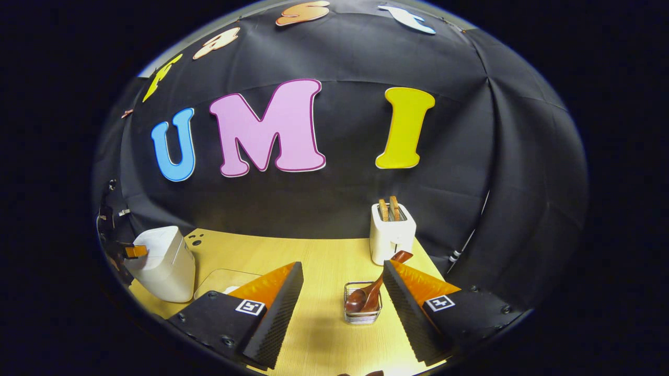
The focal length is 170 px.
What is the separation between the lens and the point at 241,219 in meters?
0.603

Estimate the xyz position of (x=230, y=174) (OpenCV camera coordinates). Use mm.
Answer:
(-348, -69, 478)

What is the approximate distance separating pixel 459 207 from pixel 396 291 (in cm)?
61.1

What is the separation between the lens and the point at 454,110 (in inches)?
15.81

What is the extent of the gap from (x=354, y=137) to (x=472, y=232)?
24.47 inches

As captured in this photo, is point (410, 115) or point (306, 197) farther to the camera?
point (306, 197)

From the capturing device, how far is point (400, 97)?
389 mm

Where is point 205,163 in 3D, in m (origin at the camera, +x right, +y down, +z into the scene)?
(-0.456, -0.117, 0.449)

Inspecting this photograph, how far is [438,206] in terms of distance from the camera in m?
0.565

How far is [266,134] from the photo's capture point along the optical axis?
0.421 m

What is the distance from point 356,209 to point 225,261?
1.847 ft

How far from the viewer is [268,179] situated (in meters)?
0.507

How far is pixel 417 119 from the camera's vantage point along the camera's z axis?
0.432m

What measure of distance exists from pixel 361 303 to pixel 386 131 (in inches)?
20.01

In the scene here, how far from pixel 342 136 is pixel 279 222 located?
1.390 feet

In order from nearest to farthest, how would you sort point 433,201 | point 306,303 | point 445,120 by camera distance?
1. point 306,303
2. point 445,120
3. point 433,201

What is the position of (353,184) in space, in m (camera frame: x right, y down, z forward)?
(0.059, -0.032, 0.549)

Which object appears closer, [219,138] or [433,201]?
[219,138]

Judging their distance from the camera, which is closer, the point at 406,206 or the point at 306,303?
the point at 306,303

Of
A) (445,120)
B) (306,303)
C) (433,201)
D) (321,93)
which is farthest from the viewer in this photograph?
(433,201)

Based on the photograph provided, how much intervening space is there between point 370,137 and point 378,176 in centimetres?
15.3

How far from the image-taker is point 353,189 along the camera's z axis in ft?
1.834

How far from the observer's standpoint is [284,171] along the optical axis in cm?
49.4
